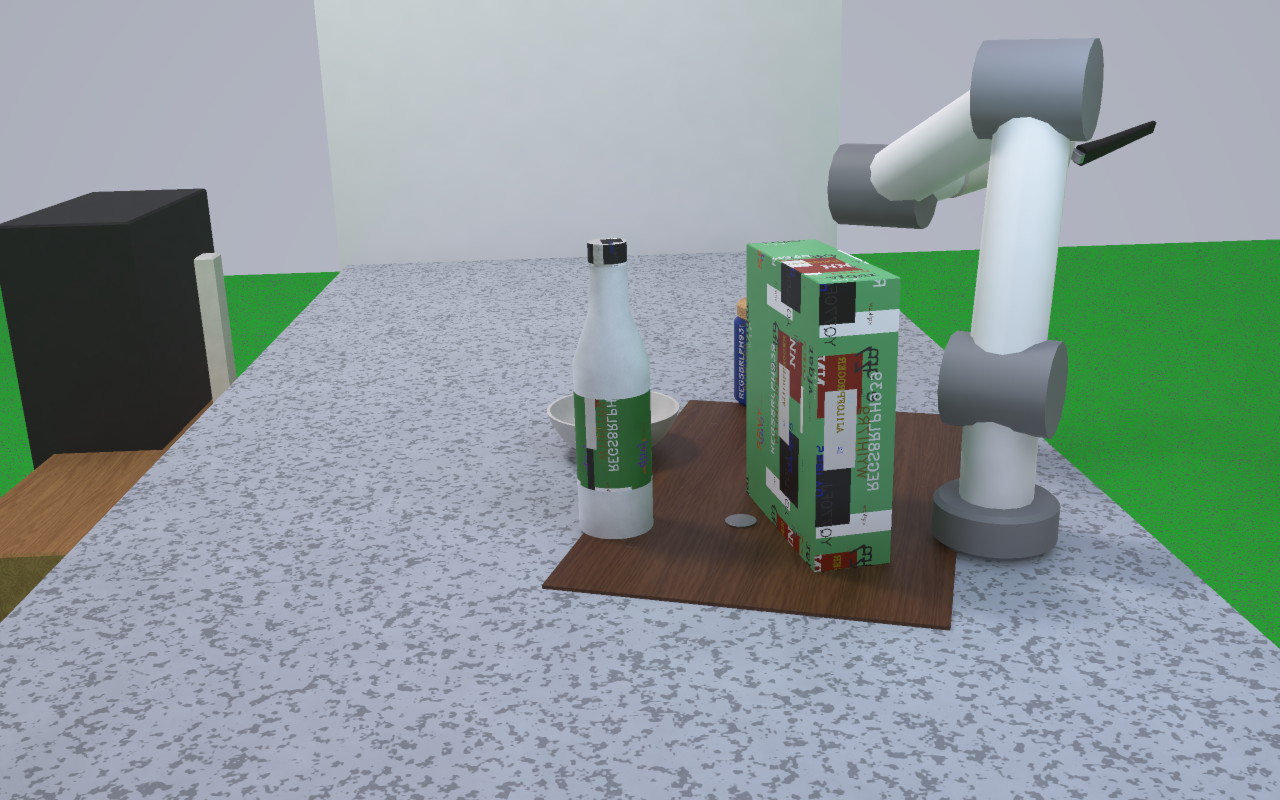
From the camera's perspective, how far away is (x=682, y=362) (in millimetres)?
1466

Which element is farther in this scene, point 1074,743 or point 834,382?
point 834,382

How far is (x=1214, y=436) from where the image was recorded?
10.108ft

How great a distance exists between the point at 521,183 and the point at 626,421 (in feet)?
4.104

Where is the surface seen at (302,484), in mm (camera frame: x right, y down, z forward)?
(-305, 76, 1103)

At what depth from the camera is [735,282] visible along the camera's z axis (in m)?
1.907

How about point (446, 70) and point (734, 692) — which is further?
point (446, 70)

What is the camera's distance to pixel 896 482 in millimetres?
1062

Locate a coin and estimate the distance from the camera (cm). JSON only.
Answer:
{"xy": [740, 521], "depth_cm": 98.3}

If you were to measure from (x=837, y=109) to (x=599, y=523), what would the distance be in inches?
52.57

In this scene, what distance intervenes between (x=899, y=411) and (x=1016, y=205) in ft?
1.383

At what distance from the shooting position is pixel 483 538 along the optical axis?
3.202 feet

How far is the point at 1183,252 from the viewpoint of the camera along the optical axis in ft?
17.786

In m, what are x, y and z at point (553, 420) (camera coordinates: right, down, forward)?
(-0.080, 0.019, 1.125)

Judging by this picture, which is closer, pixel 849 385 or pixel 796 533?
pixel 849 385

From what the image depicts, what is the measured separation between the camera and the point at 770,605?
84.5 centimetres

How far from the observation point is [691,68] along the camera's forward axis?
2.064m

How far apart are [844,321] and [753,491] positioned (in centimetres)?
23.2
